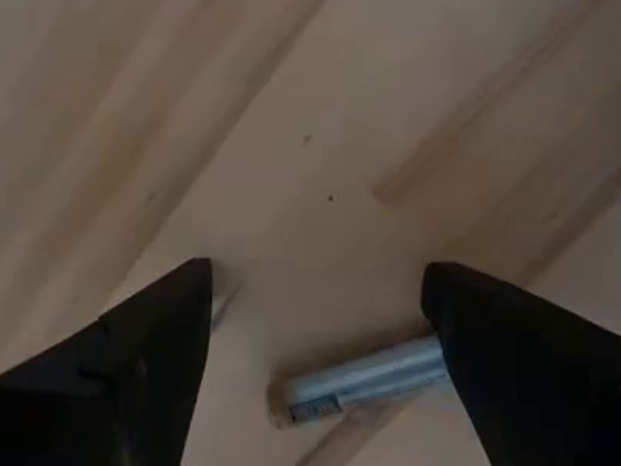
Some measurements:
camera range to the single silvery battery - 0.10 m
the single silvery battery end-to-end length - 0.03 m
